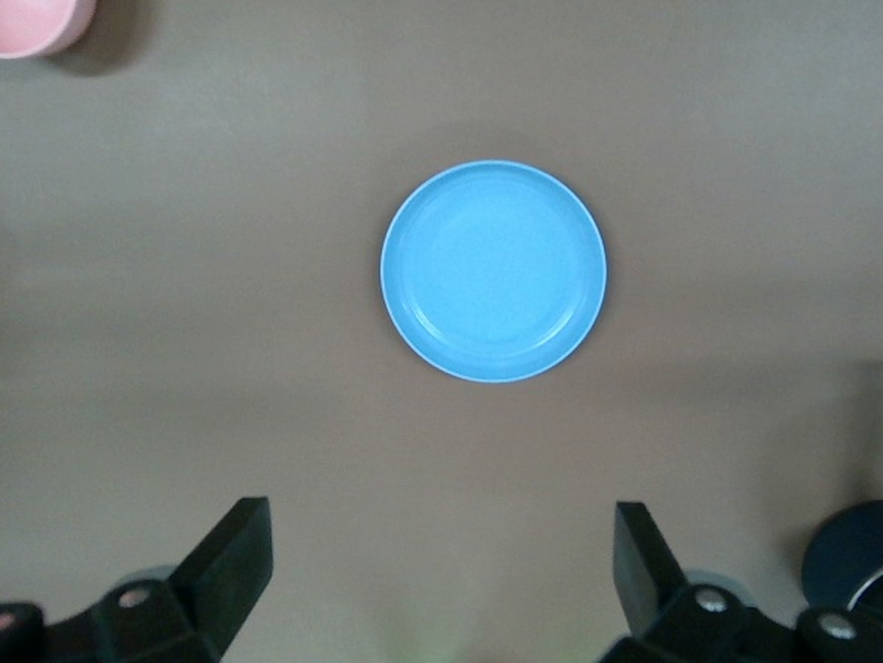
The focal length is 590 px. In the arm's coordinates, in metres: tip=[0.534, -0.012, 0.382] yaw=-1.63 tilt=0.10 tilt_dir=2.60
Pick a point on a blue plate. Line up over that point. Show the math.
Blue plate: pixel (494, 263)
Where the gripper would land: (489, 285)
Offset right in the image ≈ 0.005 m
Offset up in the image ≈ 0.020 m
Image right, in the arm's axes = (cos(yaw), sin(yaw)) = (cos(-1.63), sin(-1.63)) = (-0.059, -0.998)
Image up, in the arm's axes = (-sin(yaw), cos(yaw)) = (0.998, -0.059)
Move = offset right × image right + offset up × image up = 0.005 × (-0.059, -0.998) + 0.020 × (0.998, -0.059) = (0.020, -0.006) m
Goal = tip + move = (0.534, -0.012) + (0.020, -0.006) = (0.554, -0.018) m
Length of the move = √(0.020² + (-0.006)²) = 0.021 m
Lined up to begin with (within 0.02 m)? 0.021 ≥ 0.02, so no
